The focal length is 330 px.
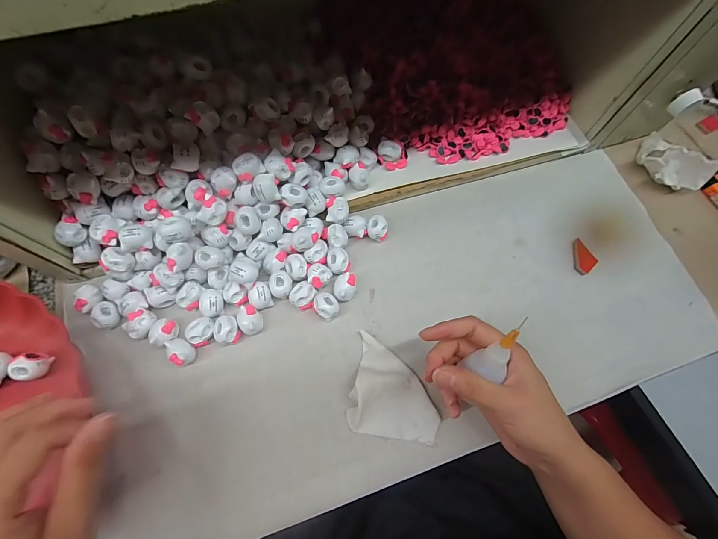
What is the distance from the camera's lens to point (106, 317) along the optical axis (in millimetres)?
294

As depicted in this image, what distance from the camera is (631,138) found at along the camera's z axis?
0.398m

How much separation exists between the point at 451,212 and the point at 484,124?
10.3 cm

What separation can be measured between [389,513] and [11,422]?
0.305m

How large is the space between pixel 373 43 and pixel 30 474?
452 mm

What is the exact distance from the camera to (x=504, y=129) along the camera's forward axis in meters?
0.369

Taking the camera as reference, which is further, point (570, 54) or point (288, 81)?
point (570, 54)

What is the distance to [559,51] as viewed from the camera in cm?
37.9

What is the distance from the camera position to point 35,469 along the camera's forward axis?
6.38 inches

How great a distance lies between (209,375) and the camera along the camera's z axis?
293 mm

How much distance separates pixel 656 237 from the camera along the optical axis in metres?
0.353

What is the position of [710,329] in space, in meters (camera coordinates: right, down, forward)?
(0.333, 0.057, 0.319)

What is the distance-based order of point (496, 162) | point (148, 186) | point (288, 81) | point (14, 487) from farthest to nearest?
1. point (496, 162)
2. point (288, 81)
3. point (148, 186)
4. point (14, 487)

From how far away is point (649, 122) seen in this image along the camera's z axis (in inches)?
15.88

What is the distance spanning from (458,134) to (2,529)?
0.435 meters

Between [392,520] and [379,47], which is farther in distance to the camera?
[379,47]

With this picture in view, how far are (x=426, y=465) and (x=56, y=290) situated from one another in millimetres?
377

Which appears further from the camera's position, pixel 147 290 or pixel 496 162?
pixel 496 162

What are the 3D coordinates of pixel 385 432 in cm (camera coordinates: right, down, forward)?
(2.2, 13.7, 27.8)

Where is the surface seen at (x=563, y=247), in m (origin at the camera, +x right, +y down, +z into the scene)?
(0.214, -0.023, 0.351)

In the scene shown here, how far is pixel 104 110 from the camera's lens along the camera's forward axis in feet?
0.938

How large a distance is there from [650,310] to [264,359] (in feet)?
1.240

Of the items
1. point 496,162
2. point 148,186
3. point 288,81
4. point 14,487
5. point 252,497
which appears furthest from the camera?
point 496,162
